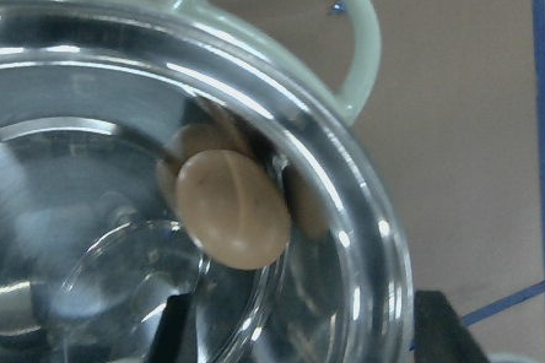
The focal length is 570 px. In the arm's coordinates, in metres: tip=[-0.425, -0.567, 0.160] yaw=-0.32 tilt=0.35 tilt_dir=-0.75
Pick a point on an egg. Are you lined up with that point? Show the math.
Egg: at (233, 211)
Going straight down, the gripper lands at: (221, 204)
Error right in the image ≈ 0.005 m
Error up in the image ≈ -0.003 m
Image right, in the arm's axes = (cos(yaw), sin(yaw)) = (cos(-0.32), sin(-0.32)) = (0.949, -0.315)
Image up, in the arm's axes = (-sin(yaw), cos(yaw)) = (0.315, 0.949)
Move = error right · image right + error up · image up = 0.005 · (0.949, -0.315) + (-0.003) · (0.315, 0.949) = (0.004, -0.004) m
Goal = tip + move = (-0.425, -0.567) + (0.004, -0.004) = (-0.421, -0.571) m
Distance to move = √(0.004² + (-0.004)²) = 0.006 m
Lined up (within 0.02 m)? 0.006 < 0.02, so yes
